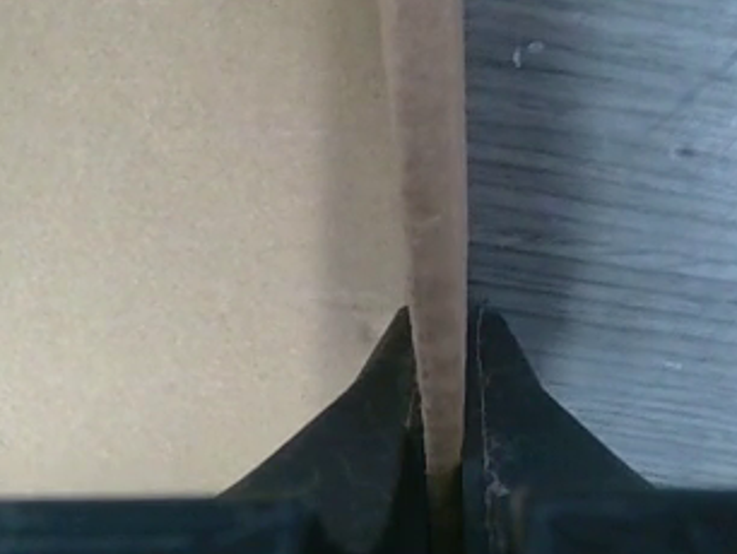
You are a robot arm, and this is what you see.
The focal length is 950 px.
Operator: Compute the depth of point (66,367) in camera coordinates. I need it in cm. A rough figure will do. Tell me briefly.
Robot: Along the camera's viewing axis, point (66,367) is 17 cm out.
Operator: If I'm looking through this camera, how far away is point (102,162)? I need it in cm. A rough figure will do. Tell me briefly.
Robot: In camera coordinates, point (102,162) has a depth of 15 cm.
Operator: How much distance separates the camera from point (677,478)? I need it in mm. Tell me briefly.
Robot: The depth of point (677,478) is 161 mm.
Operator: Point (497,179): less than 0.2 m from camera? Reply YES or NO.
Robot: YES
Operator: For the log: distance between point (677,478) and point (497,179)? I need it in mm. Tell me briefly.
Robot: The Euclidean distance from point (677,478) to point (497,179) measures 63 mm.
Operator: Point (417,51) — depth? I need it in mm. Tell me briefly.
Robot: The range from the camera to point (417,51) is 79 mm.
